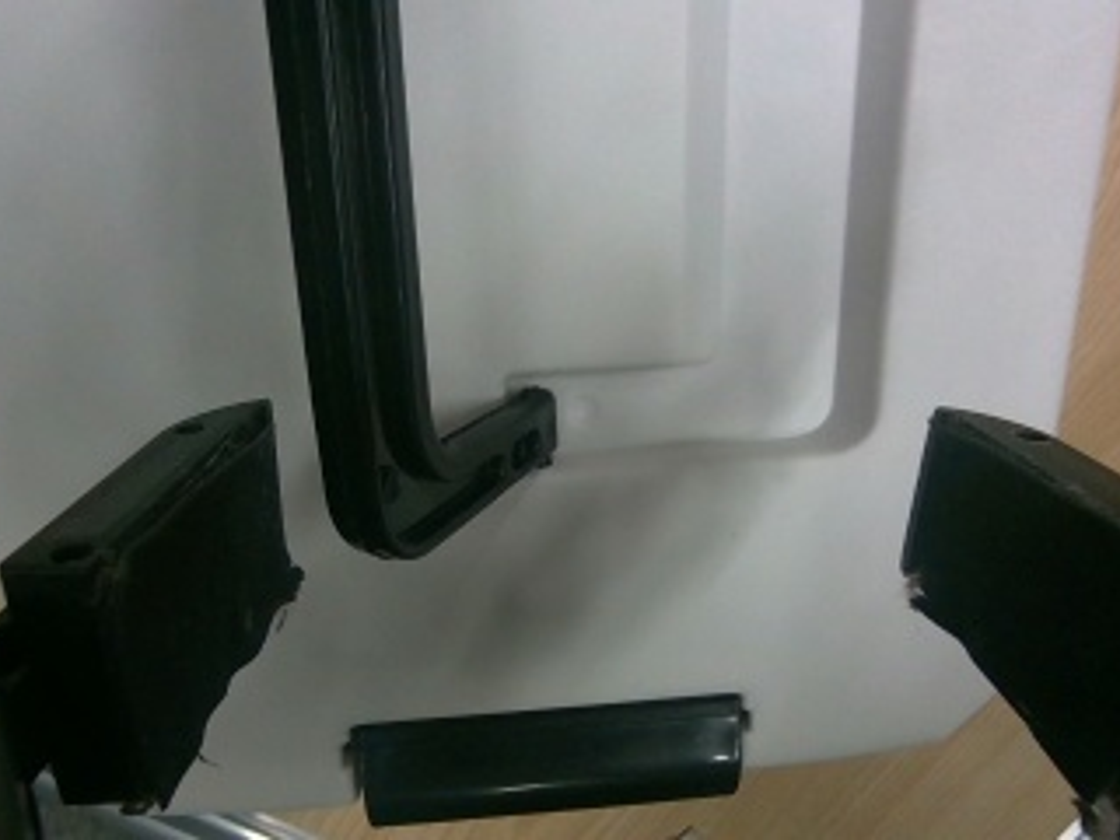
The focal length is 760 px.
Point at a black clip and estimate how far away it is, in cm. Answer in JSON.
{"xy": [547, 754], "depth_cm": 13.7}
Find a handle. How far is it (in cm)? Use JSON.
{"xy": [355, 316], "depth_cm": 7.5}
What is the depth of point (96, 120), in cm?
10.7
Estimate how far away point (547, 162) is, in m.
0.11
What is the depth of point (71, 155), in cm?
10.8
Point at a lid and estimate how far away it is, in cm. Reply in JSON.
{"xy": [624, 173], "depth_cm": 11.5}
